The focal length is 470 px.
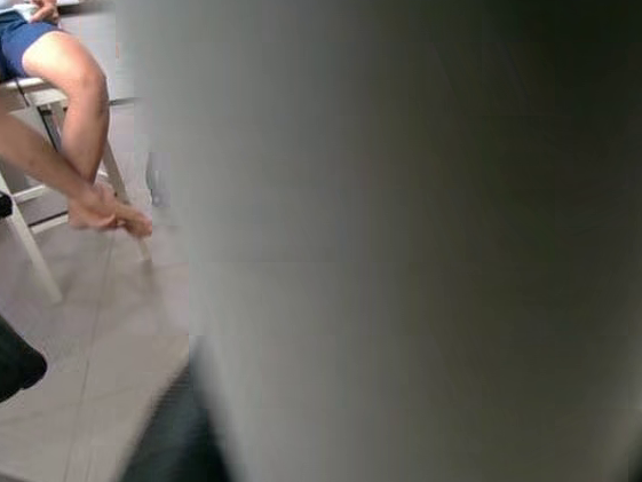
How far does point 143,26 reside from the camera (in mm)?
53

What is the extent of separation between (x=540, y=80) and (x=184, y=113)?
0.125 feet

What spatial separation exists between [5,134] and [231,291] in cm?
129.0

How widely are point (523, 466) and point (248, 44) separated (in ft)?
0.193

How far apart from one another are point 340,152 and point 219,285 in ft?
0.076

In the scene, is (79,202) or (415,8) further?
(79,202)

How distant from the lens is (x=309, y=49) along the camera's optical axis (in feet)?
0.158

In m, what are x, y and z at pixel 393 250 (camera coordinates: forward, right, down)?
(0.051, 0.008, 0.001)

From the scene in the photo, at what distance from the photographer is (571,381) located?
5.3 cm

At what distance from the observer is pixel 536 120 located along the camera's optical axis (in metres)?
0.045

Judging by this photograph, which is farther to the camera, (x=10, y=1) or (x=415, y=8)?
(x=10, y=1)

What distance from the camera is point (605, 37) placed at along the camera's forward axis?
0.041 metres

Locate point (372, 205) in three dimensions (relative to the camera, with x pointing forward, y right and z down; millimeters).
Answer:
(50, 6, -4)

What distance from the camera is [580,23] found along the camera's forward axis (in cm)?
4.1

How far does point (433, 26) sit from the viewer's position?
0.044 metres

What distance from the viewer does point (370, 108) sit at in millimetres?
48

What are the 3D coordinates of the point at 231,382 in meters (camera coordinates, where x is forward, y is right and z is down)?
(0.063, -0.012, 0.019)

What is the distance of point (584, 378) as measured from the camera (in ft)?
0.172
